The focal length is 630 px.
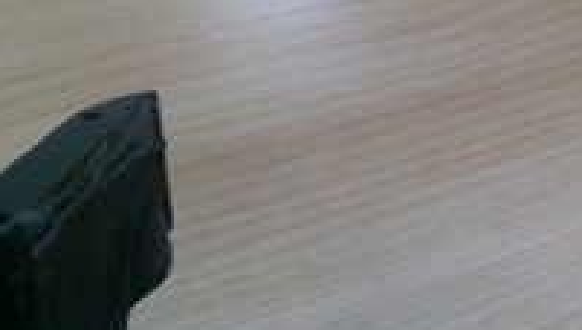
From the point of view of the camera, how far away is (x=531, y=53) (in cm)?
19.0

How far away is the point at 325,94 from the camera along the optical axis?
0.180 m

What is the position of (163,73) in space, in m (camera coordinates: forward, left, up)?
(0.186, 0.036, 0.027)

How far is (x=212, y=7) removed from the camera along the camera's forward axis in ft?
0.665

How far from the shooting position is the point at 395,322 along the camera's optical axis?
0.461 feet

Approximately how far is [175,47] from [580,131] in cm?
12.2

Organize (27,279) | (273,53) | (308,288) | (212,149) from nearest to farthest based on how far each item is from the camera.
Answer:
1. (27,279)
2. (308,288)
3. (212,149)
4. (273,53)

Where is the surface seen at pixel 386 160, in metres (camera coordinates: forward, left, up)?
(0.166, -0.026, 0.001)

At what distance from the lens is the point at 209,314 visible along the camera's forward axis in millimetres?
143

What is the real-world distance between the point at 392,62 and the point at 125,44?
0.080 m

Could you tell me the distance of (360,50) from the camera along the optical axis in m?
0.191

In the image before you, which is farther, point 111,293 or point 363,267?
point 363,267

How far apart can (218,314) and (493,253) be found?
0.066 metres

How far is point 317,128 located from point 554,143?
2.63 inches

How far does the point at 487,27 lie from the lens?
197 millimetres

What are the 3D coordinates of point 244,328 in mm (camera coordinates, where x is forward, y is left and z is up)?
(141, 9, -35)

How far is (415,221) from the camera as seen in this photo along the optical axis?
0.510ft

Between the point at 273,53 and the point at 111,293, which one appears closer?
the point at 111,293

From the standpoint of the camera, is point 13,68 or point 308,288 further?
point 13,68

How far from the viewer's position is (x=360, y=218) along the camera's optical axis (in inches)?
6.15

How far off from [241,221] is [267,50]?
5.9 centimetres

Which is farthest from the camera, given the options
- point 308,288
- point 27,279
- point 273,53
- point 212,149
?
point 273,53
